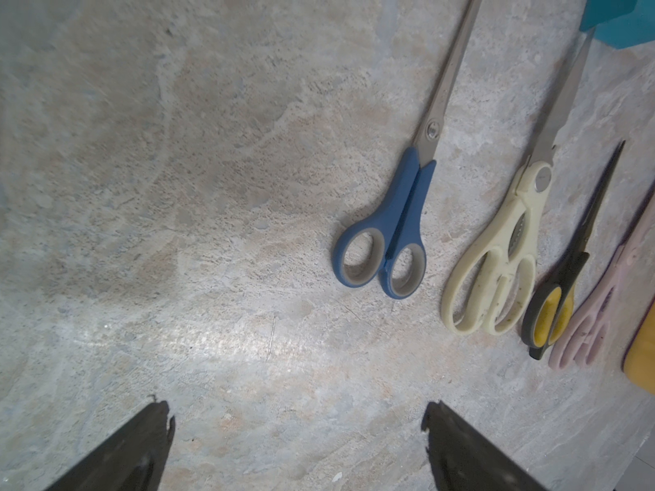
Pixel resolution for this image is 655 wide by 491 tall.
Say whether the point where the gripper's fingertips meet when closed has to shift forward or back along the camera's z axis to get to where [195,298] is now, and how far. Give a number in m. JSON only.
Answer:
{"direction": "forward", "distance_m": 0.034}

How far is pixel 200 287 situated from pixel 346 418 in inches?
5.46

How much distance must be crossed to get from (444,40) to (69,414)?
25.2 centimetres

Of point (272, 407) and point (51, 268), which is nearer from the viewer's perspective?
point (51, 268)

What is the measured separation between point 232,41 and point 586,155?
0.268 meters

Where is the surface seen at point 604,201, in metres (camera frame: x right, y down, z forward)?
(0.237, -0.035, 0.267)

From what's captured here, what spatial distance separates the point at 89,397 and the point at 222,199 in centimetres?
10.6

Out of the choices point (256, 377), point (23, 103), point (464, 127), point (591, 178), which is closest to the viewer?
point (23, 103)

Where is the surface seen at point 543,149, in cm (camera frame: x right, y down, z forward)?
(14.2, -5.9, 20.1)

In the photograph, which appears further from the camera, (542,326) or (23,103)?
(542,326)

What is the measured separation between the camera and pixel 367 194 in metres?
0.156

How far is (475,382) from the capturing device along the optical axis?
255 mm

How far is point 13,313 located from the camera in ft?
0.312

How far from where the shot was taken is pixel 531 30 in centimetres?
17.9

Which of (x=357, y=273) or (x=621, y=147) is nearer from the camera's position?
(x=357, y=273)

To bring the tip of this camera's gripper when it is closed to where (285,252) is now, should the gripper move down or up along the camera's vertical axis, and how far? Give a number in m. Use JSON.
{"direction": "up", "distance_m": 0.051}

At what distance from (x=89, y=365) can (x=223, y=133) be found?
11.4 cm

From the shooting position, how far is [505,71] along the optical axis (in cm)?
17.9

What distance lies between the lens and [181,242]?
118 millimetres

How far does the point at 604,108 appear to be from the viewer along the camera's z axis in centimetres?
23.0

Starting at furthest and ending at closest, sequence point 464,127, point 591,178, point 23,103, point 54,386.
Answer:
point 591,178, point 464,127, point 54,386, point 23,103

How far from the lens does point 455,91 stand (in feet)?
0.545

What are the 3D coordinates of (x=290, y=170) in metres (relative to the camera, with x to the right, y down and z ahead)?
(-0.019, -0.034, 0.133)

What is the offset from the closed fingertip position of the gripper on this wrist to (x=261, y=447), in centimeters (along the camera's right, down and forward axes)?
(-3.2, 6.5, 7.3)

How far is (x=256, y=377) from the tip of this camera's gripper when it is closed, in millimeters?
70

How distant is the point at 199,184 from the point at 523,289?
248 millimetres

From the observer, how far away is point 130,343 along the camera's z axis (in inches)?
4.62
